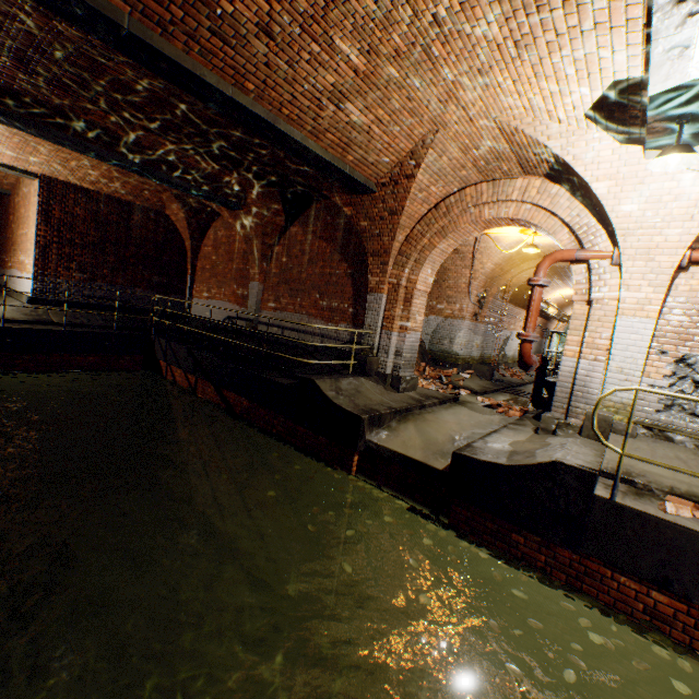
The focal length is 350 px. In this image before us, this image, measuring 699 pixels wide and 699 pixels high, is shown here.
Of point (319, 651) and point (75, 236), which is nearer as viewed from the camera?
point (319, 651)

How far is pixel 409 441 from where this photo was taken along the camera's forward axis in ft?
20.2

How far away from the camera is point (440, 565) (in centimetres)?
521

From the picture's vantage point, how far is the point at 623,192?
5129 millimetres

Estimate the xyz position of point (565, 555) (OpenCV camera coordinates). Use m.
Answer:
(2.61, 2.49, 4.22)

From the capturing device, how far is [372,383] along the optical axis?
805 centimetres

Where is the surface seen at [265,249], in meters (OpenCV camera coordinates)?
(-2.71, -3.24, 11.32)

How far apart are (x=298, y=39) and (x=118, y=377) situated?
10835 millimetres

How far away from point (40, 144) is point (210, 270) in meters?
5.81

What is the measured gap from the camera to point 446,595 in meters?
5.14

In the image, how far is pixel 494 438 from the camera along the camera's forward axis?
5930 millimetres

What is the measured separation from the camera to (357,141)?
598cm

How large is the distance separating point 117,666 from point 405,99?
10.5 meters

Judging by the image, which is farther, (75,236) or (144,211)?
(144,211)

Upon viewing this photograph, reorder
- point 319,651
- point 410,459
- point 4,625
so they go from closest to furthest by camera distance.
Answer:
point 410,459
point 319,651
point 4,625

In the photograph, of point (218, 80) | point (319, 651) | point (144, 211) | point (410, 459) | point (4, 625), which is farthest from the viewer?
point (144, 211)

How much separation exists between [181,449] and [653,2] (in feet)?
39.1

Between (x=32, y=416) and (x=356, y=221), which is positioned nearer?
(x=356, y=221)

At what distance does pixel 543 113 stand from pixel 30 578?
1321 centimetres

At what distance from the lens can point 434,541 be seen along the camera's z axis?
5.49m

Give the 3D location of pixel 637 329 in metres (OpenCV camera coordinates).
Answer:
(4.47, -0.31, 5.43)

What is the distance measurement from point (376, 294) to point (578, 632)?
675cm

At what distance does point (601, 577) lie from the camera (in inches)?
157
